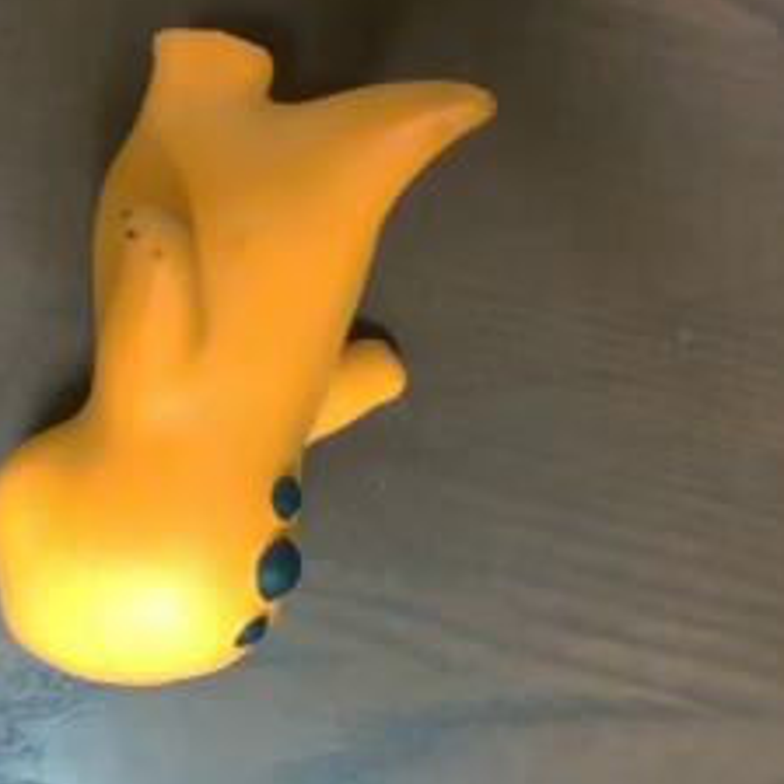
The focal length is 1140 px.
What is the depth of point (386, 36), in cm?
29.1
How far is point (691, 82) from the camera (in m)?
0.302
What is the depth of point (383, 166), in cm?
23.3
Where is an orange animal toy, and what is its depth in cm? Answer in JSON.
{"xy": [145, 495], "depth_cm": 22.6}
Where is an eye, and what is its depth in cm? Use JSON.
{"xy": [278, 561], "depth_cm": 23.5}
